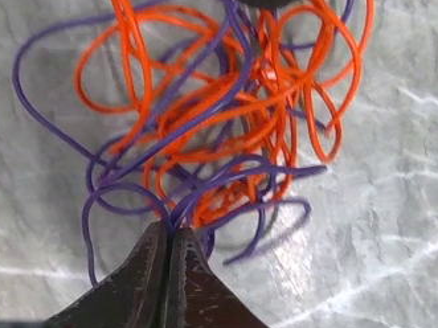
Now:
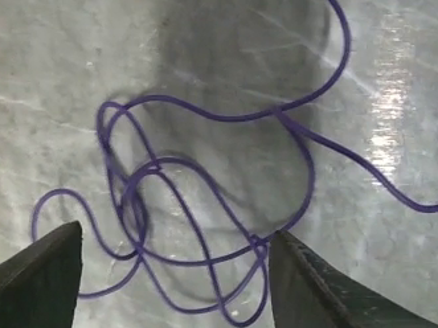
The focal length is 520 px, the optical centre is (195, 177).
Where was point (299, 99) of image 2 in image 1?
out of view
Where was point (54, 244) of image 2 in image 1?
on the gripper
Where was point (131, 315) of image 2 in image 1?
out of view
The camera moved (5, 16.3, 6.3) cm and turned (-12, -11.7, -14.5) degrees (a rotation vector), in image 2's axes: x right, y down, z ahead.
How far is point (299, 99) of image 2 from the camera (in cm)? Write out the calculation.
Match in image 1: out of view, so can't triangulate
Estimated depth ≈ 16.8 cm
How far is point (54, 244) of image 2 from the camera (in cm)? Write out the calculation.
Match in image 1: it moves with the camera, so can't triangulate
Estimated depth ≈ 12.5 cm
